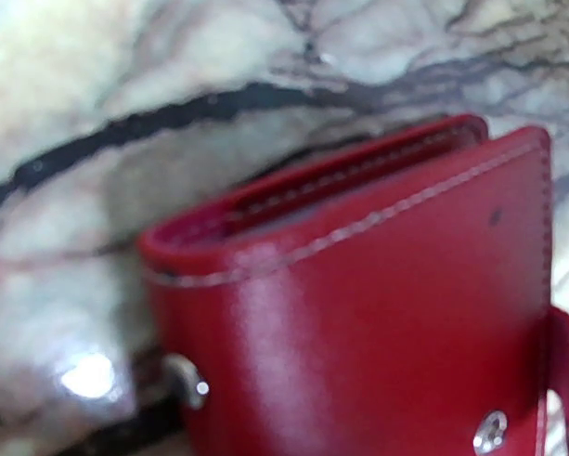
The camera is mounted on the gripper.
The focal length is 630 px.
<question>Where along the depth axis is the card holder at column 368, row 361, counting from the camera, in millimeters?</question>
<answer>79 mm.</answer>
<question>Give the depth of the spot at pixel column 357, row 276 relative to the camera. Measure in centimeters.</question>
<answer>7.5 cm.</answer>
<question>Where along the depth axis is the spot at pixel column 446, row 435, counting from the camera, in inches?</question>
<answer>3.7 in.</answer>
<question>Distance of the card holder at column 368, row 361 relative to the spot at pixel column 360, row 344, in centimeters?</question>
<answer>0.3 cm.</answer>
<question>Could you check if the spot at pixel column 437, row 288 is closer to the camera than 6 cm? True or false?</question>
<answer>False.</answer>
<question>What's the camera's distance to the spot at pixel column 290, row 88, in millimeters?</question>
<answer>86 mm.</answer>
